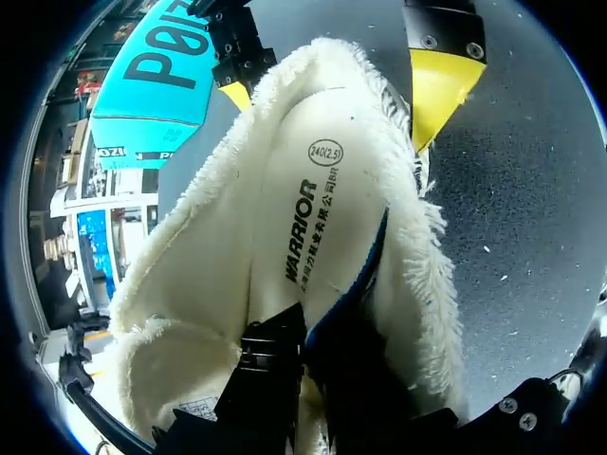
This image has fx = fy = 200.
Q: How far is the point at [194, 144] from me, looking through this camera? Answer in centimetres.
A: Relative to the camera, the point at [194, 144] sits at a depth of 21.4 centimetres.
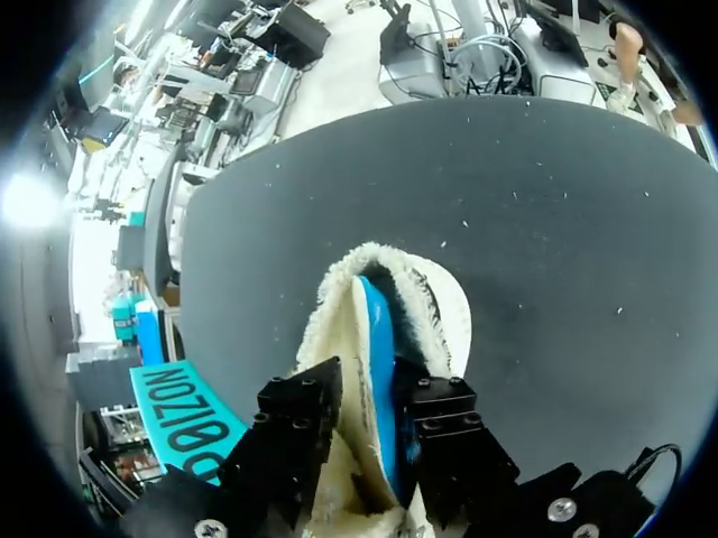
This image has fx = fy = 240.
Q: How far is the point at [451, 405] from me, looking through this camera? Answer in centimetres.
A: Relative to the camera, the point at [451, 405] sits at a depth of 7.4 centimetres.
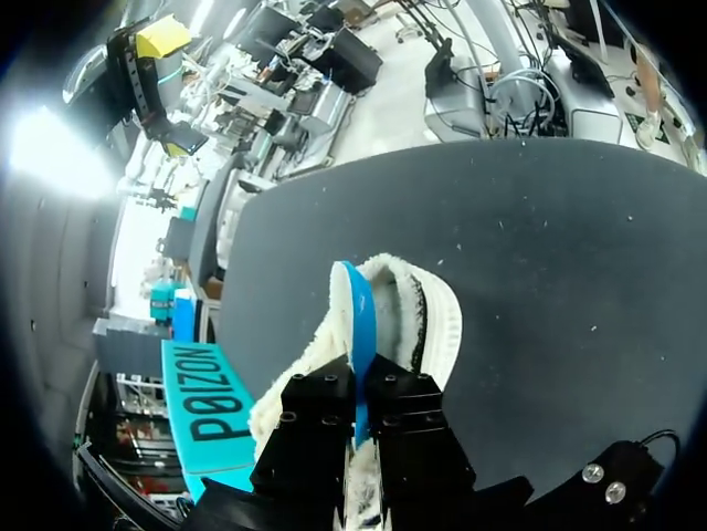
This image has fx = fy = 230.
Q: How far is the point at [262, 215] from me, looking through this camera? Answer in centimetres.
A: Relative to the camera, the point at [262, 215] sits at a depth of 41.2 centimetres.
